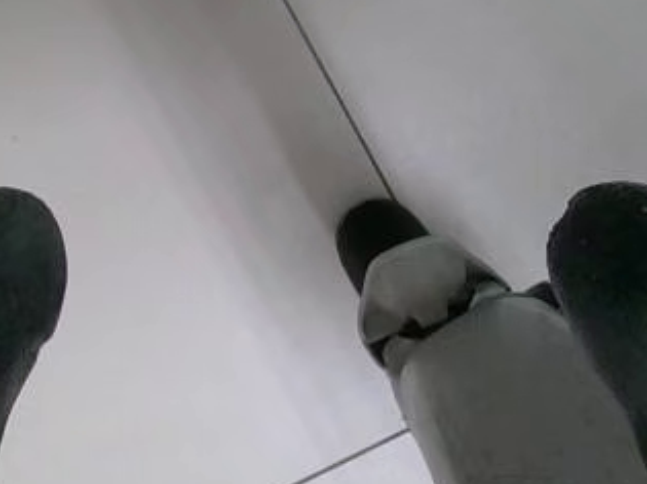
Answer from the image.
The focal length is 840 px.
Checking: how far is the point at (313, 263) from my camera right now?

630 mm.

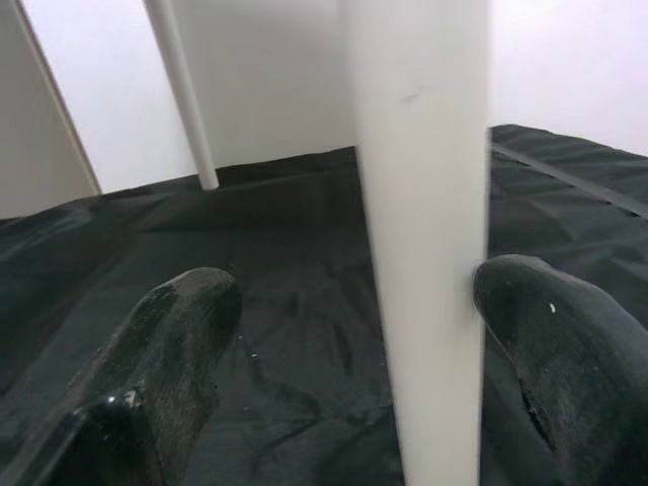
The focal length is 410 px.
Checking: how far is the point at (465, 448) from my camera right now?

134 mm.

